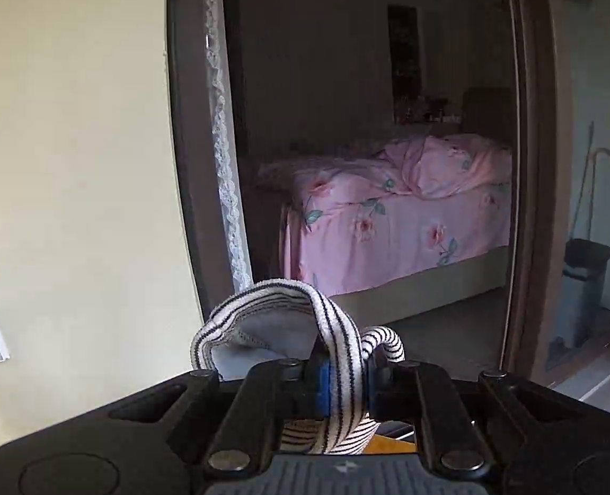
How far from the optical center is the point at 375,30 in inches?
118.12

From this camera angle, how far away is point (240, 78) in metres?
2.728

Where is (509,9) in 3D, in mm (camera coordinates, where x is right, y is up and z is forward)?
(474, 583, 726)

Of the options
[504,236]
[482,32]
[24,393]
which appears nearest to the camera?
[24,393]

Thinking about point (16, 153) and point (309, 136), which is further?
point (309, 136)

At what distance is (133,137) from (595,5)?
1702 millimetres

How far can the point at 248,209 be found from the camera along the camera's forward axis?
61.26 inches

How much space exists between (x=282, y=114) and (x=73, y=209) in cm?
268.8

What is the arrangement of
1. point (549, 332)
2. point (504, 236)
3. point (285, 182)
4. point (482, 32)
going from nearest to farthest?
point (549, 332) → point (285, 182) → point (504, 236) → point (482, 32)

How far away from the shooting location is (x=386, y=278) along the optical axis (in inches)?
55.21

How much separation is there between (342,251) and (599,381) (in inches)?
40.45

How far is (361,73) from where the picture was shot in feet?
10.111

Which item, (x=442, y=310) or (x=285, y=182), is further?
(x=442, y=310)

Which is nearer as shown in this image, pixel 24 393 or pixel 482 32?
pixel 24 393

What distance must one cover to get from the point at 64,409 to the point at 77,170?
13.29 inches

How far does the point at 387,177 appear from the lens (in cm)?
133.2

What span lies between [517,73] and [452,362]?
97.8 cm

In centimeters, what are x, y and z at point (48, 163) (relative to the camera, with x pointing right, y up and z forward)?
(-31.3, 10.1, 39.5)

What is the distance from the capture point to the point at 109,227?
0.443m

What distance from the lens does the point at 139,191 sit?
0.444 m

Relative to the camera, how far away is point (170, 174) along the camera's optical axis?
0.452 meters

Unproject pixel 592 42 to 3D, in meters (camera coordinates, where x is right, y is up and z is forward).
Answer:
(1.131, 0.850, 1.113)

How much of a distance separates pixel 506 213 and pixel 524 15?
38.07 inches
